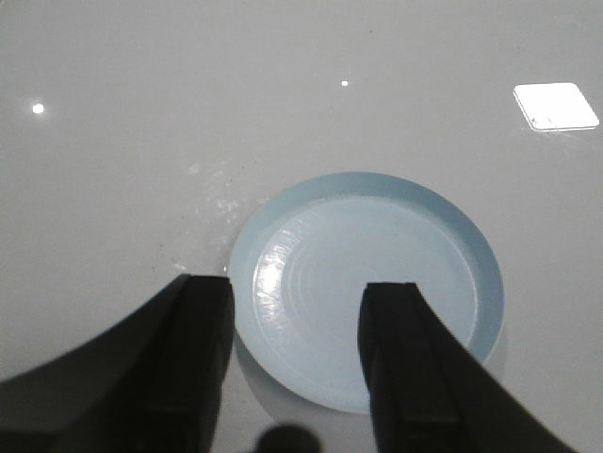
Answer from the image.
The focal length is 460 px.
Does point (514, 189) sit beyond the 700 millimeters mark from the camera? Write 1 for yes and 0 for no. 0
Let me know the depth of point (527, 85). Use a full sentence. The distance between the camera and point (527, 85) comes out to 472 millimeters.
What's the 3D distance point (481, 300) to point (117, 305)? Use a full sentence. The distance of point (481, 300) from point (117, 305) is about 253 millimeters.
Can you tell how far point (176, 175) is from the camera? Use a full sentence. Point (176, 175) sits 403 millimeters from the camera.
How much distance separates the camera from point (212, 185)? Use a full sentence. Point (212, 185) has a depth from the camera of 394 millimeters.
the depth at point (481, 300)? Use a full sentence. The depth of point (481, 300) is 320 millimeters.
How far is point (117, 305) from where the picture was taken? Use a full sentence. Measured from the camera, point (117, 305) is 324 millimeters away.
How far is it from point (514, 189) over to point (176, 175)? Use a full sentence. From point (514, 189) to point (176, 175) it is 286 millimeters.
